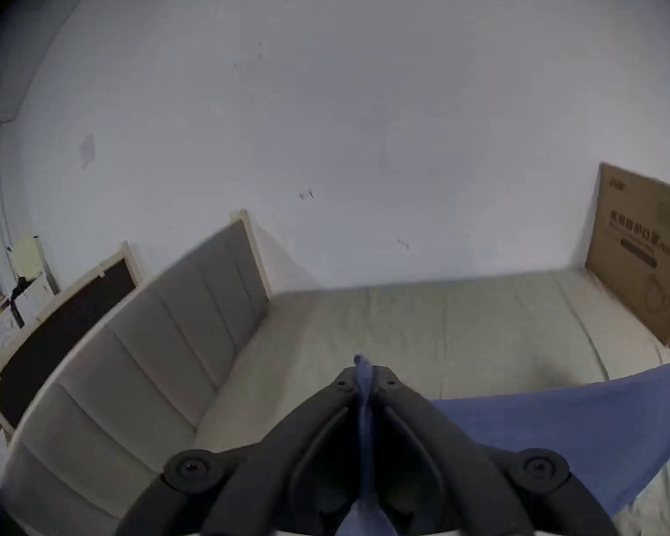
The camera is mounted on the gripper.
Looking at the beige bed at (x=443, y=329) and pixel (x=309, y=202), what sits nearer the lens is the beige bed at (x=443, y=329).
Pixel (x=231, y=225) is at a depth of 0.841 m.
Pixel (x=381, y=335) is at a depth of 0.722 m.
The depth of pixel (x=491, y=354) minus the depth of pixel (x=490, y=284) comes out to -0.279 m.
